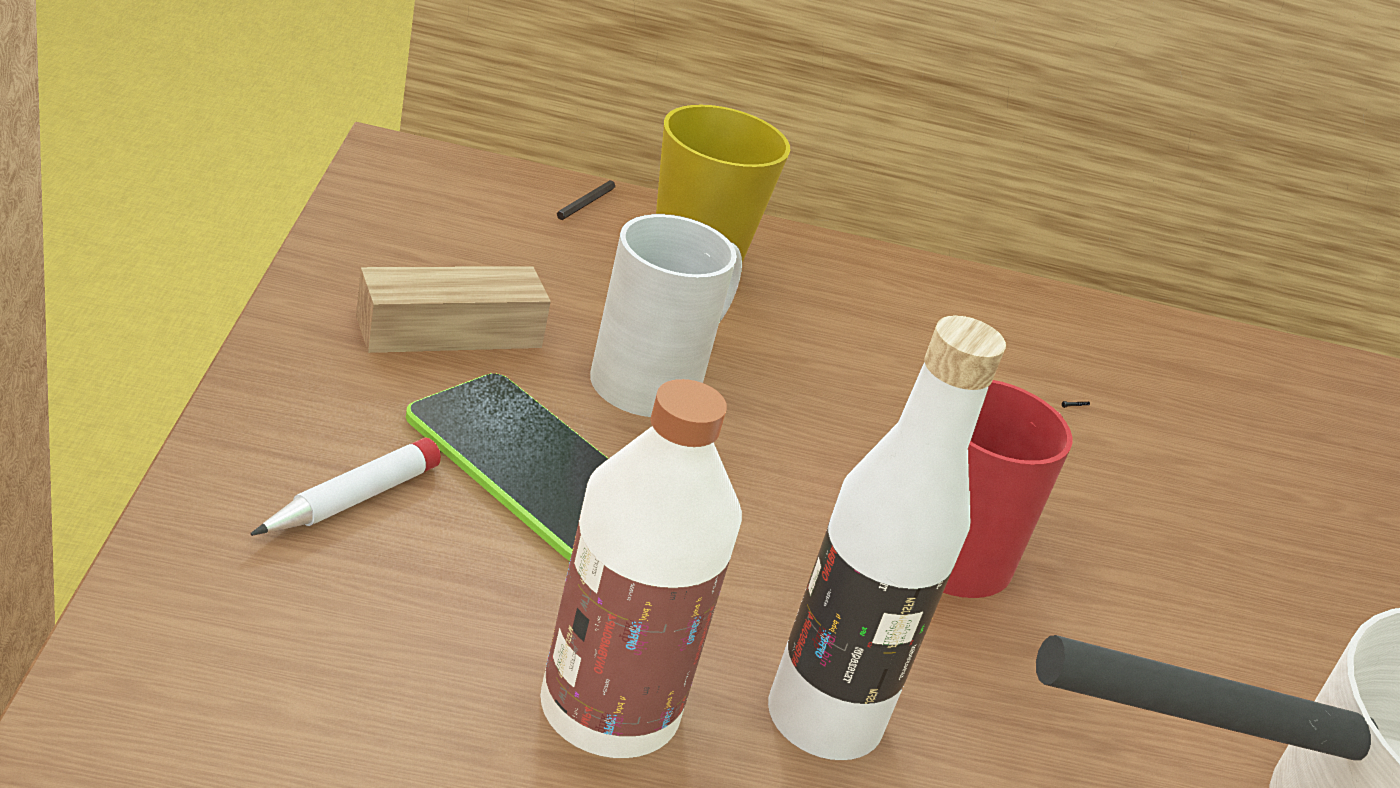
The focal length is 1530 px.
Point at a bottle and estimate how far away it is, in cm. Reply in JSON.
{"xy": [886, 556], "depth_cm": 66.9}
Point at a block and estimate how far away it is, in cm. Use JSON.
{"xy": [451, 308], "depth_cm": 93.0}
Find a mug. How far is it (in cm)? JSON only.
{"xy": [662, 308], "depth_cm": 89.3}
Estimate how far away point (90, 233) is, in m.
2.33
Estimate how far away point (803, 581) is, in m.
0.84
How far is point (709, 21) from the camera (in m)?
1.38
